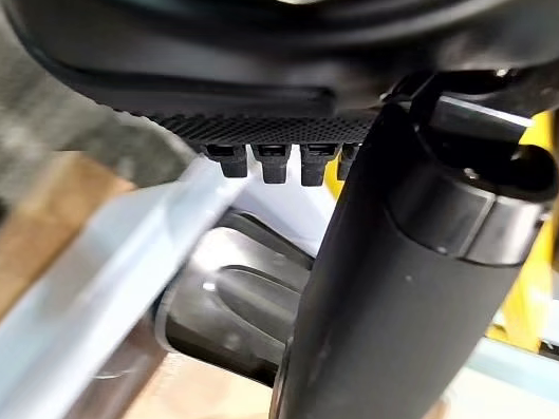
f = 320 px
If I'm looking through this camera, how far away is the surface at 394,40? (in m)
0.051 m.
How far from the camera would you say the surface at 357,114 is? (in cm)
8.0 cm.
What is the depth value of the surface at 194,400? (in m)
0.323 m.
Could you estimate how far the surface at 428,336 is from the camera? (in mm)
81 mm.
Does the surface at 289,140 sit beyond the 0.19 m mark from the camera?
No.
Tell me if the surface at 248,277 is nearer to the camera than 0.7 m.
Yes.
